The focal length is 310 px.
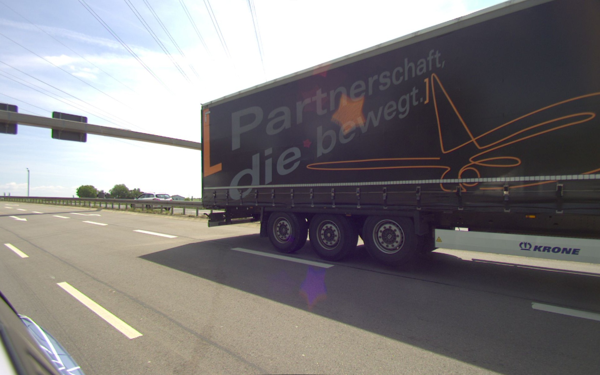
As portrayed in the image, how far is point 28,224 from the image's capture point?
50.0ft

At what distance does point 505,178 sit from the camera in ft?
14.0

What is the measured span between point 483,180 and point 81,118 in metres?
29.0

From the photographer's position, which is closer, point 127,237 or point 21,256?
point 21,256

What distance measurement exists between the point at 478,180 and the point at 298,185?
341cm

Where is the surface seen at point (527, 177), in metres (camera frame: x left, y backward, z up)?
(-3.08, -4.13, 0.12)

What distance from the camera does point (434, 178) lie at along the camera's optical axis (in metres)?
4.91

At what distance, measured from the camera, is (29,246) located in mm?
8812

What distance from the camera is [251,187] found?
7.77 m

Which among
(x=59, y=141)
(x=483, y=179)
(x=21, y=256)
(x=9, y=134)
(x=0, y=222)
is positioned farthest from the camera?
(x=59, y=141)

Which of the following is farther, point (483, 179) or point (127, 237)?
point (127, 237)

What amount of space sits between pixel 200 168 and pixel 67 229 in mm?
7905

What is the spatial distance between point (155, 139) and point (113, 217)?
11381 mm

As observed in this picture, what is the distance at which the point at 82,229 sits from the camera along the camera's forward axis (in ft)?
41.8

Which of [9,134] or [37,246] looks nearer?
[37,246]

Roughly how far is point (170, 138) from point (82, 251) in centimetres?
2308

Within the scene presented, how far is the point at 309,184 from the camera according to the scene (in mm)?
6531

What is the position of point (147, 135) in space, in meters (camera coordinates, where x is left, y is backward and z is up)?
(13.11, -27.68, 4.37)

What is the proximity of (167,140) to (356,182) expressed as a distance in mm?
26928

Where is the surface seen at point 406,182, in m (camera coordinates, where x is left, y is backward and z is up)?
(-1.85, -5.17, 0.06)

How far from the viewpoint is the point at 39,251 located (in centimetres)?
788

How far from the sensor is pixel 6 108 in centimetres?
2168

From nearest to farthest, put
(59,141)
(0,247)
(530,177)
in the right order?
(530,177) → (0,247) → (59,141)
